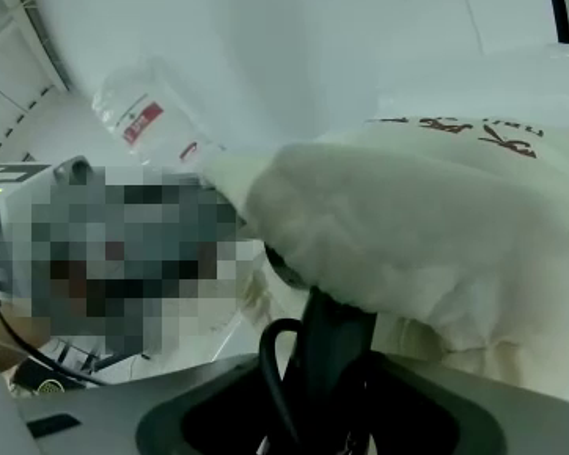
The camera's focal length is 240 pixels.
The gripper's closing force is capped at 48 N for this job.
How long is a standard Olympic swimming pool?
50 metres
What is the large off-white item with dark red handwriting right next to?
The black gripper part
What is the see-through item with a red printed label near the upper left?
A clear plastic bag
closer to camera: the point at (233, 83) or the point near (332, 328)?
The point near (332, 328).
Distance of the point at (143, 405) from the lens in m?
0.052 m.
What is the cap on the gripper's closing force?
The closing force is capped at 48 N.
how far is it the point near (332, 328) to the point at (183, 65)
(in m)
0.889 m.
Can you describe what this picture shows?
A close, tilted view from a gripper shows a pale bag-like item with dark red writing beside black gripper parts, with a clear plastic bag, a pixelated area and a pale surface behind.
Of the point at (338, 58) and the point at (178, 396), which is a longer way from the camera?
The point at (338, 58).
